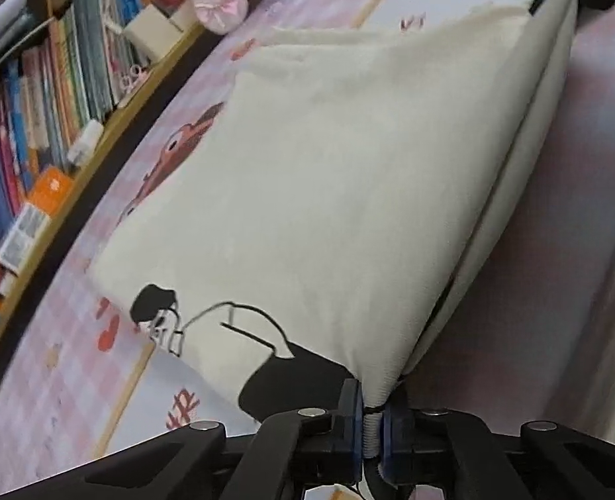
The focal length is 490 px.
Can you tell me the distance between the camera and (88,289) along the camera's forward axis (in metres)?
0.475

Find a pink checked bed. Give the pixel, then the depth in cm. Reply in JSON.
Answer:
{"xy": [73, 345], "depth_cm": 43.4}

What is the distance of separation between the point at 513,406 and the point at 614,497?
0.338 ft

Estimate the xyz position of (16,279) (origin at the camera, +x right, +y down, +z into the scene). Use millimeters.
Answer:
(-399, 34, 593)

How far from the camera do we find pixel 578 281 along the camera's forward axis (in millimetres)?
162

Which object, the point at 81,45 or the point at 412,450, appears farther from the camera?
the point at 81,45

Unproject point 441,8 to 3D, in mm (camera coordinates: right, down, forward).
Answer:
(92, -178, 322)

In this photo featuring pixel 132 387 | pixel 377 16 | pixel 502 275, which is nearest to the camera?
pixel 502 275

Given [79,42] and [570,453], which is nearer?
[570,453]

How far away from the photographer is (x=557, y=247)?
17.4 cm

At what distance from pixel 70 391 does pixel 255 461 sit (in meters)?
0.379

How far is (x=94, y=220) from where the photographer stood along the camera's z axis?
587 millimetres

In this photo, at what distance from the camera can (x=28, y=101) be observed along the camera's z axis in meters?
0.607

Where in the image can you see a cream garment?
(349, 184)

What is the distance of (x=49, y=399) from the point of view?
1.372ft

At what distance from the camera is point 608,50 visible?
20.3 cm

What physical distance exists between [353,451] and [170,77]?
2.183 feet

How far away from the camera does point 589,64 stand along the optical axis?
206mm

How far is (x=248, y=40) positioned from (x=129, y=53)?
220mm
